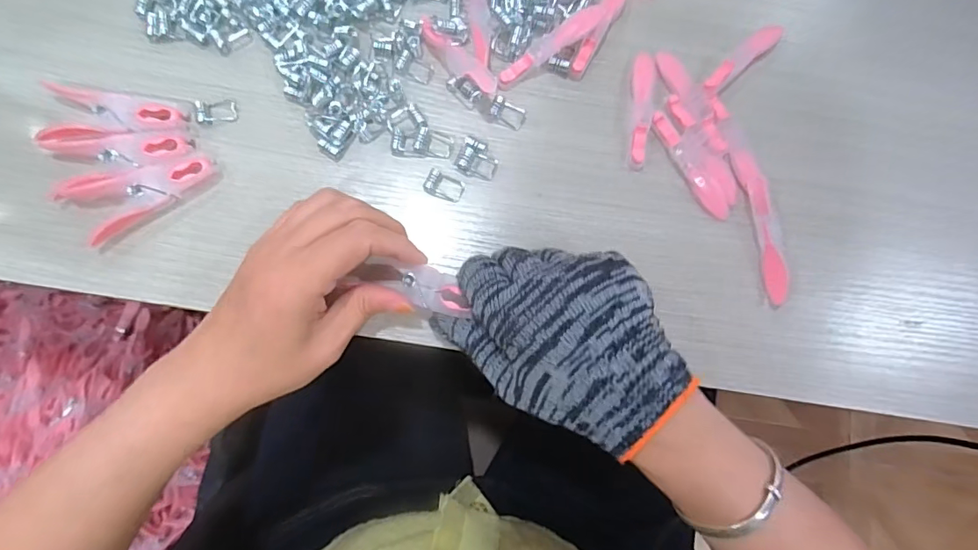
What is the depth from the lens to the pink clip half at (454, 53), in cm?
31.2
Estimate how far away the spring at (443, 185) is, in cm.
30.7
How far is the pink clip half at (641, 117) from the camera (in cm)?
32.0
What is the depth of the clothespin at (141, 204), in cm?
29.0
